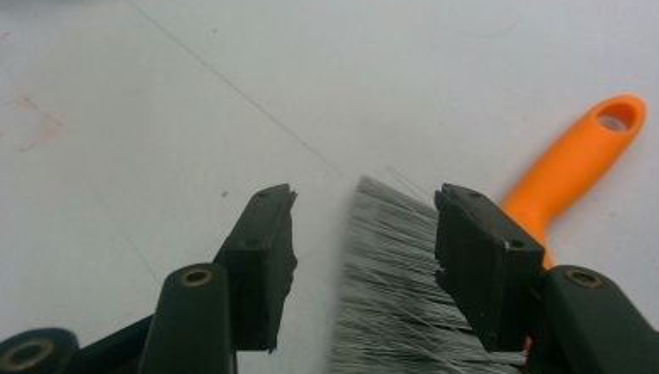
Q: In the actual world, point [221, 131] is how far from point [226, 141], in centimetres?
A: 0.8 cm
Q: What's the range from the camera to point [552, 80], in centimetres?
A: 21.4 cm
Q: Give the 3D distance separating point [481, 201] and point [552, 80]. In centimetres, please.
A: 16.9 cm
